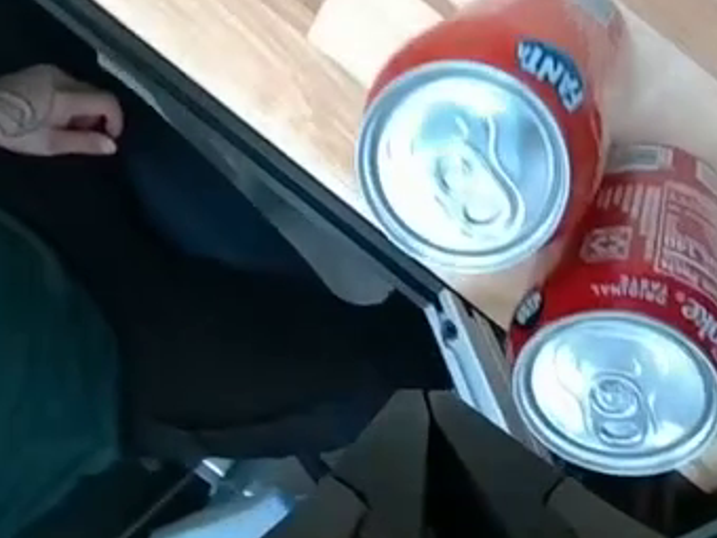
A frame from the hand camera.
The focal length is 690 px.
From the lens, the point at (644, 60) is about 25 centimeters away.
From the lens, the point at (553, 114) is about 15 centimeters away.
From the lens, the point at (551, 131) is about 15 centimeters away.
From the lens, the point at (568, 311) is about 18 centimeters away.
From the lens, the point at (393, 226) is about 18 centimeters away.
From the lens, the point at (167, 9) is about 33 centimeters away.
